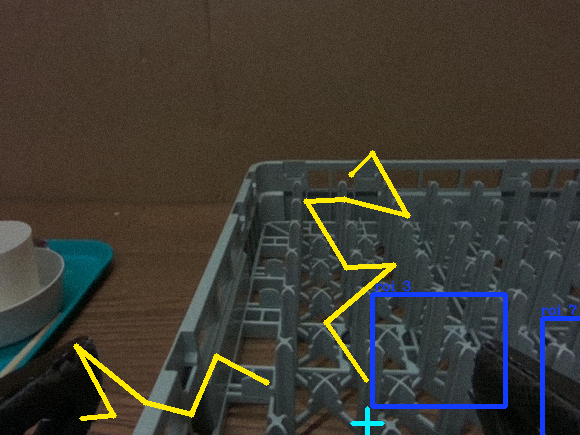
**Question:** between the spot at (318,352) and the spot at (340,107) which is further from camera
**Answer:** The spot at (340,107).

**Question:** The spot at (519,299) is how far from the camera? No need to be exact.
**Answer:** 28cm.

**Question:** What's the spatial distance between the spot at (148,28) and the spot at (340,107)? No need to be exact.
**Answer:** 29cm.

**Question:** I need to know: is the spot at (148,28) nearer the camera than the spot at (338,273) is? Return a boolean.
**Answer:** False

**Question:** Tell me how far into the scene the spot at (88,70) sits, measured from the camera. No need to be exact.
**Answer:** 56cm.

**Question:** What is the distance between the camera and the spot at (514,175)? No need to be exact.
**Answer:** 50cm.

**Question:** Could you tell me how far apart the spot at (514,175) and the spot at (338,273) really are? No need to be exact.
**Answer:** 26cm.

